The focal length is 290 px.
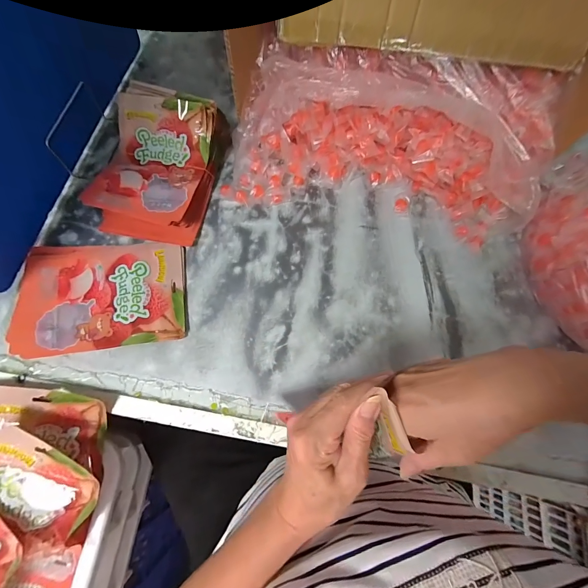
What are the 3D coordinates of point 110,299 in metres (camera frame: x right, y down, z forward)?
(-0.275, 0.009, 0.441)

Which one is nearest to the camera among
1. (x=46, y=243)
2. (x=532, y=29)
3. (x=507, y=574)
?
(x=507, y=574)

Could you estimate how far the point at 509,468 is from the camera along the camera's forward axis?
0.401 m

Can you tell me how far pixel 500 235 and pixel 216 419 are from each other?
56.1 centimetres

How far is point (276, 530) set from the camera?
228 millimetres

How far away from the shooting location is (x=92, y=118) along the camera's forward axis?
54.9 centimetres

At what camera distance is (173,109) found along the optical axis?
480 millimetres

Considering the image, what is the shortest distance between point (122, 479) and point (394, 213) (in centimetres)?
62.2

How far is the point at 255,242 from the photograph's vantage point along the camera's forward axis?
1.619 feet

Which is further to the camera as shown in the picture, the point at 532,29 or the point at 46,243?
the point at 46,243

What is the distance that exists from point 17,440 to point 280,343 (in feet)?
1.082

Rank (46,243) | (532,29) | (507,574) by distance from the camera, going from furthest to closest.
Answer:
(46,243)
(532,29)
(507,574)

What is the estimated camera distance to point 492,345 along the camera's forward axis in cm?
45.4

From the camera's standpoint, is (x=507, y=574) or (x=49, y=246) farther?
(x=49, y=246)

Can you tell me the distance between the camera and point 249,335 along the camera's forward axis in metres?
0.439

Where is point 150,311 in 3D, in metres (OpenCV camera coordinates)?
(-0.211, 0.026, 0.430)

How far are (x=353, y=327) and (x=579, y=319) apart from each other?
12.27 inches

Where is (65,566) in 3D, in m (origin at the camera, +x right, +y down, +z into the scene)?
(-0.299, 0.357, 0.384)

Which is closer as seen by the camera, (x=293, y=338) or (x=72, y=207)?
(x=293, y=338)

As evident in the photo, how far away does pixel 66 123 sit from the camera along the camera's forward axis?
49.3 centimetres

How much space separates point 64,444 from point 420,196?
26.42 inches

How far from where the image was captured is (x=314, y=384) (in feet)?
1.373

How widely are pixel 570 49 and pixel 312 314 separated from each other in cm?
52.5
